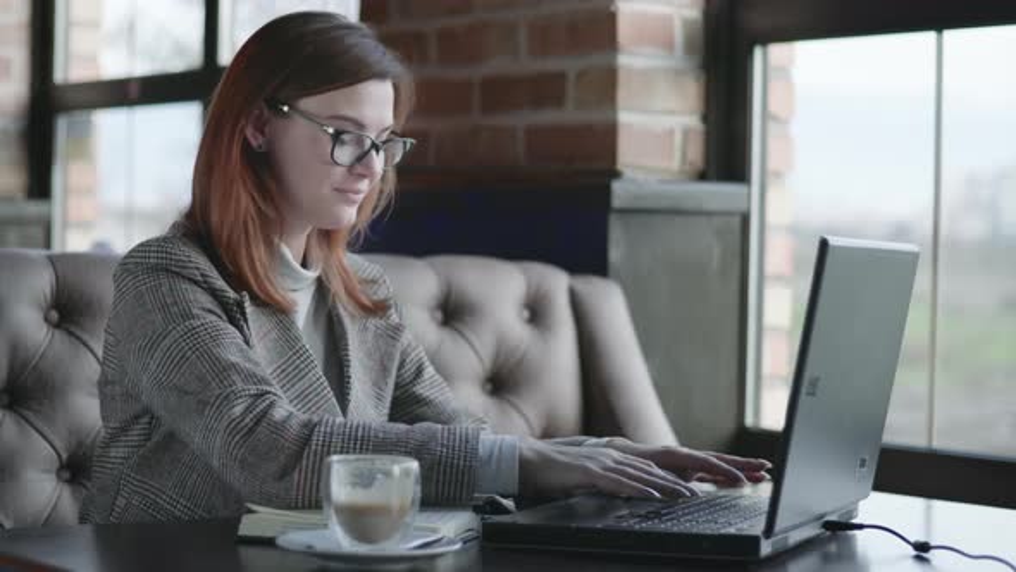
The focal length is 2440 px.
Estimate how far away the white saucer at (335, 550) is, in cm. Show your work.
Opposite edges: (276, 538), (458, 550)
Physical size ≈ 15.5 cm
Size in pixels = sqrt((458 - 276)^2 + (550 - 538)^2) = 182 px
Distance from the camera = focal length * physical size / size in pixels = 2440 * 15.5 / 182 = 207.8 cm
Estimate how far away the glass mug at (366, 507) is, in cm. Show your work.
Opposite edges: (322, 497), (421, 497)
Physical size ≈ 8.3 cm
Size in pixels = 421 - 322 = 99 px
Distance from the camera = focal length * physical size / size in pixels = 2440 * 8.3 / 99 = 204.6 cm
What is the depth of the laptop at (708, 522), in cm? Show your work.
Opposite edges: (539, 548), (906, 244)
Physical size ≈ 42.8 cm
Size in pixels = sqrt((906 - 539)^2 + (548 - 244)^2) = 477 px
Distance from the camera = focal length * physical size / size in pixels = 2440 * 42.8 / 477 = 218.9 cm
